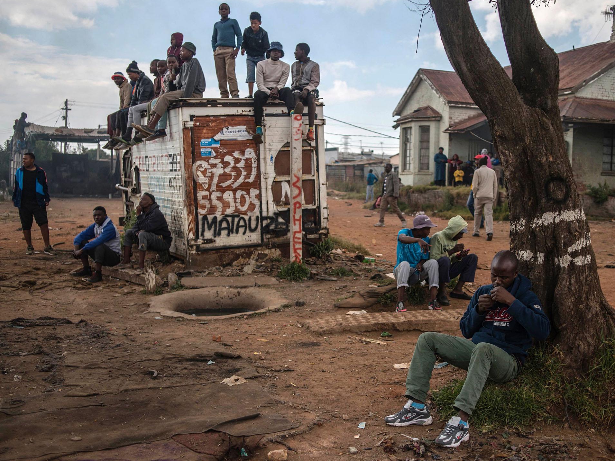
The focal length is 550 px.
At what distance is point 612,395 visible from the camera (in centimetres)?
348

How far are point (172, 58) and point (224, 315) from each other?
5.20 meters

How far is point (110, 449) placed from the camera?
315cm

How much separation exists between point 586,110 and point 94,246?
54.0 ft

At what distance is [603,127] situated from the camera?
749 inches

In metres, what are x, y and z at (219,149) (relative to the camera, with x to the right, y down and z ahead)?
(-1.46, -1.35, 9.09)

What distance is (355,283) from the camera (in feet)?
27.7

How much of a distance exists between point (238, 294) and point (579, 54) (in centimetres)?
2042

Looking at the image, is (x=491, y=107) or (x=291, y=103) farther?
(x=291, y=103)

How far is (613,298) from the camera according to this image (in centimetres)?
713

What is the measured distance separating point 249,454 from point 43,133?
2764 cm

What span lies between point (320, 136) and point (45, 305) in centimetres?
529

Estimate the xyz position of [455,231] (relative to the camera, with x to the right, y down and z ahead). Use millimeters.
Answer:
(1836, 10, 6737)

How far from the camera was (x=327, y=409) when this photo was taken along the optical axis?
3892 mm

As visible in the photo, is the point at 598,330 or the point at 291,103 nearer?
the point at 598,330

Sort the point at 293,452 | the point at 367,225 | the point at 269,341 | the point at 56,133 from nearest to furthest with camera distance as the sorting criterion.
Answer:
1. the point at 293,452
2. the point at 269,341
3. the point at 367,225
4. the point at 56,133

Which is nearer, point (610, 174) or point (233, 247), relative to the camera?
point (233, 247)

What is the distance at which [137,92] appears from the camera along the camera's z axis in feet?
39.2

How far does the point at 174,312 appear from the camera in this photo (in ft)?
22.9

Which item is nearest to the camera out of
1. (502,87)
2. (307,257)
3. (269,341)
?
(502,87)

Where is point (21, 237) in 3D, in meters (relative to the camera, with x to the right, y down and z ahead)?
(-7.04, 0.18, 13.43)

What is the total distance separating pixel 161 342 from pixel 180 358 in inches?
28.1

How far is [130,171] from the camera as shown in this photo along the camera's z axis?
13368 mm
